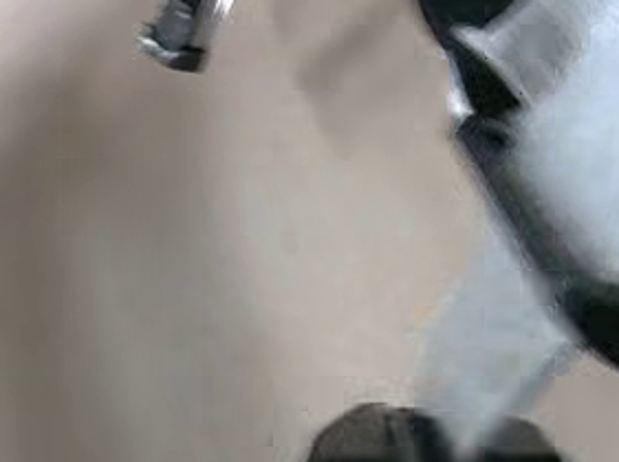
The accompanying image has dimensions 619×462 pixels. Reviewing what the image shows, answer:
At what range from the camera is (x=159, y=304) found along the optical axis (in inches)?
8.40

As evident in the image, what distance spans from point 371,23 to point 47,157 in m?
0.133

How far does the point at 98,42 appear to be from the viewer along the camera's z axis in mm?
304

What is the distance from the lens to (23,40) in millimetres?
352

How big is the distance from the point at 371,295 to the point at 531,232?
0.089 metres

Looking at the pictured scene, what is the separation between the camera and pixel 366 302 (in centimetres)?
16.9

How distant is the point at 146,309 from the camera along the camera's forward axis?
21.7cm

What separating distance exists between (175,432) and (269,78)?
0.093 meters

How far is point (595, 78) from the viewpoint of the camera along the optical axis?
0.293 ft

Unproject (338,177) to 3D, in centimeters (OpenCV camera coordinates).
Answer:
(0.7, -1.1, 19.2)

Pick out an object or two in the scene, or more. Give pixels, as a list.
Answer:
- white strap [520, 306]

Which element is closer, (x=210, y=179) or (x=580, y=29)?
(x=580, y=29)

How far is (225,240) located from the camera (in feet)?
0.681

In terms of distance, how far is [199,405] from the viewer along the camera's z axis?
0.612ft

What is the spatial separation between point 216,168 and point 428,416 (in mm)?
156

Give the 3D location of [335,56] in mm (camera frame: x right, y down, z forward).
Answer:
(7, -41, 212)

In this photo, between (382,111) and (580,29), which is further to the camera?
(382,111)

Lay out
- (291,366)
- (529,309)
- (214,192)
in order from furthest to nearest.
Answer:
(214,192) → (291,366) → (529,309)
